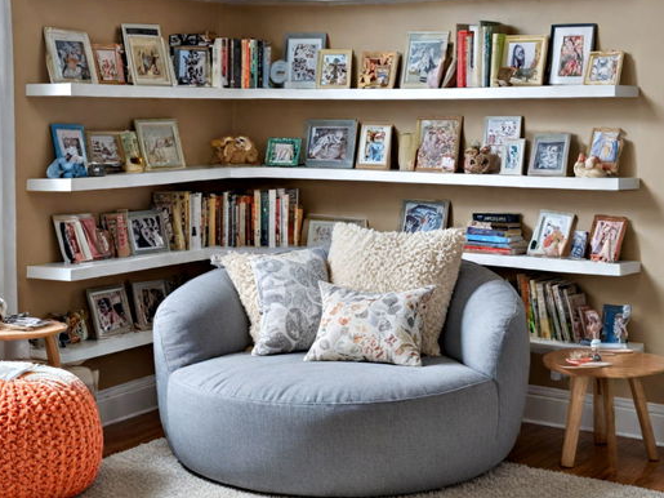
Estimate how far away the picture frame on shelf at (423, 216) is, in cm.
450.2
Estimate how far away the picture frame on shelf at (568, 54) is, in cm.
415.2
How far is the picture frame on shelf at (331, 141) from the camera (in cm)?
474.2
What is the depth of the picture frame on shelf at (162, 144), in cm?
457.4
